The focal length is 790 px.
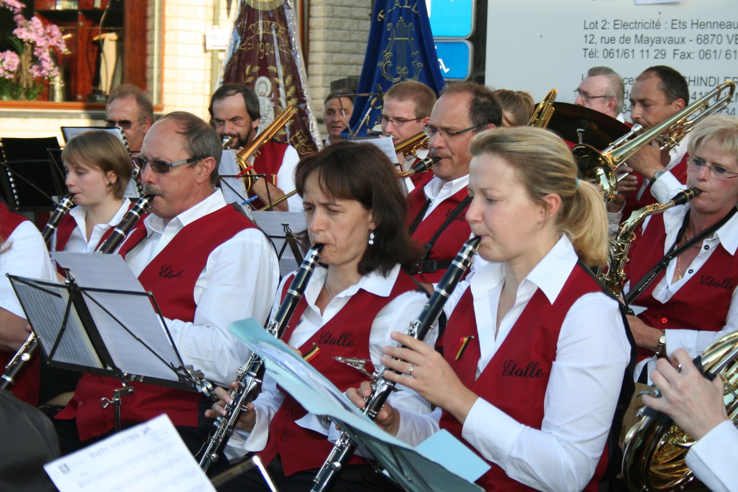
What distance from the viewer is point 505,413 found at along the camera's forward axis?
212cm

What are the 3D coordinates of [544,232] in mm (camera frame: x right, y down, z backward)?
(508, -39, -2299)

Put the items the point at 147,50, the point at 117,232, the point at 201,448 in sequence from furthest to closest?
1. the point at 147,50
2. the point at 117,232
3. the point at 201,448

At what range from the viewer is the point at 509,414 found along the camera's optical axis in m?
2.15

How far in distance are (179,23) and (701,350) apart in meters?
9.46

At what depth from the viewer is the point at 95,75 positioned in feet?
34.7

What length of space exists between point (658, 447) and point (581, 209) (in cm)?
74

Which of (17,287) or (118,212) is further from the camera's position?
(118,212)

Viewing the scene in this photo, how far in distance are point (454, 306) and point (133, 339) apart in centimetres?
103

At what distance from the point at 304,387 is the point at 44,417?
540mm

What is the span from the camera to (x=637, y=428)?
2281 mm

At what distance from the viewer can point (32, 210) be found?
5.77 metres

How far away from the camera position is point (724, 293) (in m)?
3.18

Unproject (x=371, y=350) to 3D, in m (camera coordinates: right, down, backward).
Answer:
(0.01, 0.34, -2.61)

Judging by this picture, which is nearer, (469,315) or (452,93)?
(469,315)

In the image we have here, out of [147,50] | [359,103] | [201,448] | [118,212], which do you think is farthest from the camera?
[147,50]

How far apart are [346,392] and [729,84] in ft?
12.5

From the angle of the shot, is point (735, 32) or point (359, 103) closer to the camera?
point (735, 32)

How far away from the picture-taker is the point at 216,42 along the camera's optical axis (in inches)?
433

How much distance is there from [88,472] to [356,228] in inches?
62.2

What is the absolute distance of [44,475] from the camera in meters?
1.48

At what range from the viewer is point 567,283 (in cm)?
218

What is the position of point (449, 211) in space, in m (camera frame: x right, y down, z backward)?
(0.38, -0.16, -3.80)
